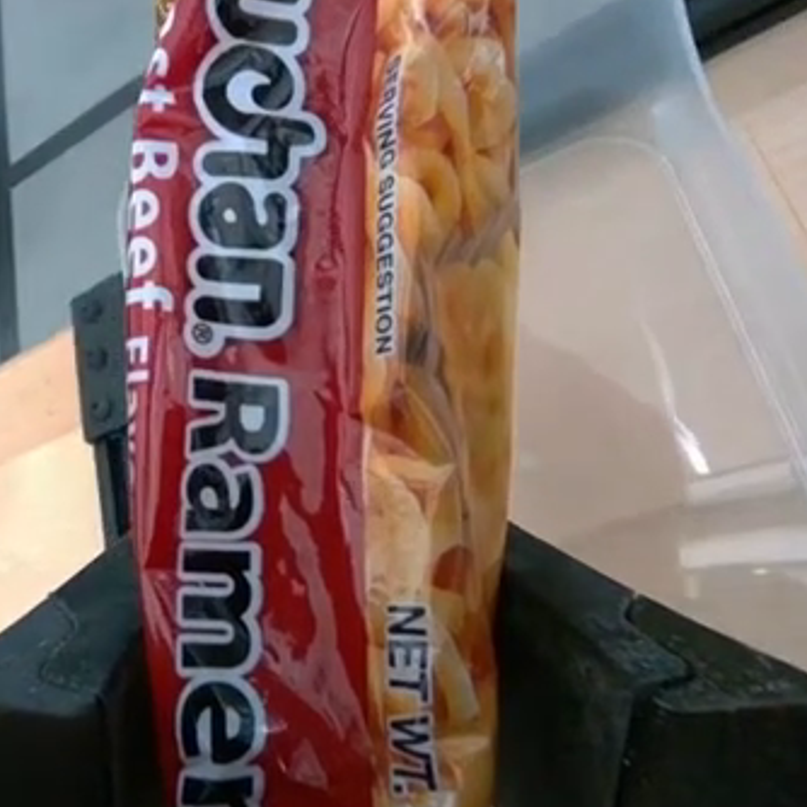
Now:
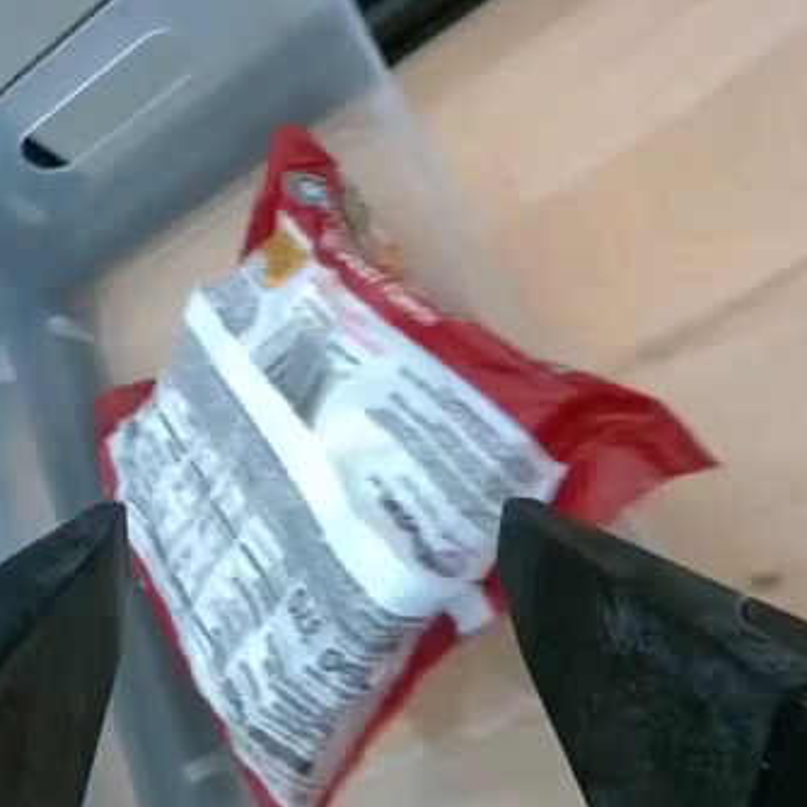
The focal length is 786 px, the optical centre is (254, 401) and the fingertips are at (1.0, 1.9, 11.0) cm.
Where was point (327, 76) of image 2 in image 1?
[615, 75]
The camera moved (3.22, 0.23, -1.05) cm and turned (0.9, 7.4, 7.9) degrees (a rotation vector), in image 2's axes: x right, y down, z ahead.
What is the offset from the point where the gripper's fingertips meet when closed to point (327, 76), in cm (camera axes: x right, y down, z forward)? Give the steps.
Match in image 1: (615, 75)
Lens distortion: small
Without the rotation = (615, 75) rotated by (-0.9, -7.4, -7.9) degrees = (453, 66)
Disparity in x = 453 − 327 = 126 px
Pixels from centre = 453 − 254 = 199 px
Depth = (focal length × move right − pixels from centre × move ahead) / disparity = (786 × 3.22 − 199 × (-1.05)) / 126 = (2530.92 − (-208.95)) / 126 = 2739.87 / 126 = 21.7 cm
Right of the camera = (x − centre x) × depth / focal length = (327 − 254) × 21.7 / 786 = 2.0 cm
Down from the camera = (y − centre y) × depth / focal length = (76 − 401) × 21.7 / 786 = -9.0 cm
Offset = (right, down, depth) − fingertips = (2.0, -9.0, 21.7) − (1.0, 1.9, 11.0) = (1.0, -10.9, 10.7) cm
Would closing now pinch that exact spot? no
